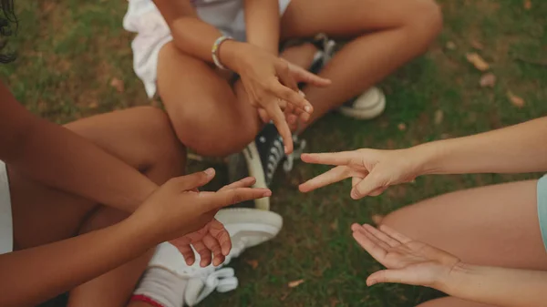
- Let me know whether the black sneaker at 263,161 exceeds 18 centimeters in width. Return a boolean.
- false
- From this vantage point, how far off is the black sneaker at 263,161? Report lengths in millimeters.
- It's 1194 millimeters away.
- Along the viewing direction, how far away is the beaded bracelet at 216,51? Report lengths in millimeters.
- The depth is 1088 millimeters.
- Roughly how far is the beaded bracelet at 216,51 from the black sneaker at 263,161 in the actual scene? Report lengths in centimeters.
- About 20.9 centimeters, straight-line.
